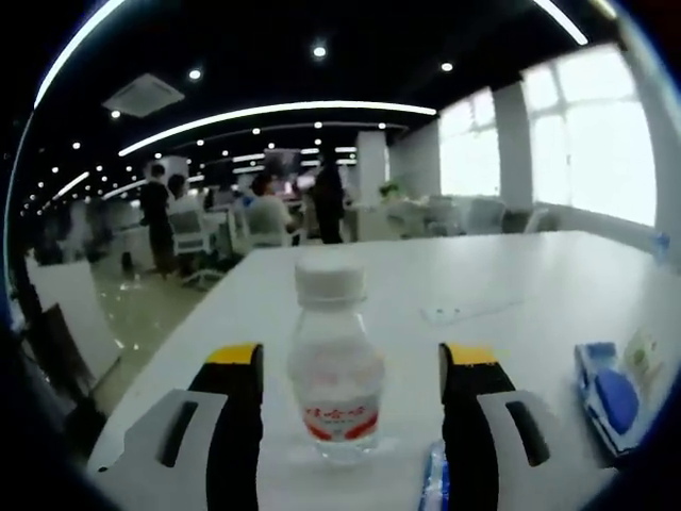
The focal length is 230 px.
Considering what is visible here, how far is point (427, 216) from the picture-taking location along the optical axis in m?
2.869

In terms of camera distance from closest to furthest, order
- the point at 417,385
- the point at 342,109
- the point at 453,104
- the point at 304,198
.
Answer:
the point at 417,385
the point at 304,198
the point at 453,104
the point at 342,109

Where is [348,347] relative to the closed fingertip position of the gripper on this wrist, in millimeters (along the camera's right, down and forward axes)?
(2, -6, -27)

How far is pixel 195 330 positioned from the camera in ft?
1.006

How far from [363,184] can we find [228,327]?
530.3cm

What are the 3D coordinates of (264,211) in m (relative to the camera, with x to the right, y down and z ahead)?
(-0.827, -0.377, 2.070)

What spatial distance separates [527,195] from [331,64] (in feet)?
10.569

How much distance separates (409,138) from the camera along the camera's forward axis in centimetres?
535.6

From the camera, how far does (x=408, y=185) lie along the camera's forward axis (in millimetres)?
5683

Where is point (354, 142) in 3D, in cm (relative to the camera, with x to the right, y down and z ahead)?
(13.7, -278.5, 538.0)

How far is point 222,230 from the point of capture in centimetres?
292.6

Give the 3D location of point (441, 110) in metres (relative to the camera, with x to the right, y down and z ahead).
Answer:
(1.850, -2.828, 3.669)

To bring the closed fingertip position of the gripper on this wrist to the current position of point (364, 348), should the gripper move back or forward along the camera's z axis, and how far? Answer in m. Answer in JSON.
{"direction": "back", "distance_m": 0.023}

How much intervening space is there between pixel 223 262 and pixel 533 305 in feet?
11.307

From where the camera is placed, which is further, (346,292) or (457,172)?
(457,172)

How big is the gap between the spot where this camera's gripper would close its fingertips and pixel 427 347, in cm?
20.4

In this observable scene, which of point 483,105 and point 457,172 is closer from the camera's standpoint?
point 483,105

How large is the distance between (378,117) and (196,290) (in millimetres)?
4925

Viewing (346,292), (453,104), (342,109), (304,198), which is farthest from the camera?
(342,109)

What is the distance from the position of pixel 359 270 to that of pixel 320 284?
0.056 ft

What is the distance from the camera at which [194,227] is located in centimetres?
206.9

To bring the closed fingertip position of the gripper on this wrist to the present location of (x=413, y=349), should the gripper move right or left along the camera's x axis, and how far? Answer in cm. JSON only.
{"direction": "right", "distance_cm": 8.8}

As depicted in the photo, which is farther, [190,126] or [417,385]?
[190,126]

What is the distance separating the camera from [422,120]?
4.448 metres

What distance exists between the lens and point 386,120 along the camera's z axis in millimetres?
4638

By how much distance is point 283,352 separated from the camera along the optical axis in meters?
0.278

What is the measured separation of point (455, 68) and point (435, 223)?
8.394ft
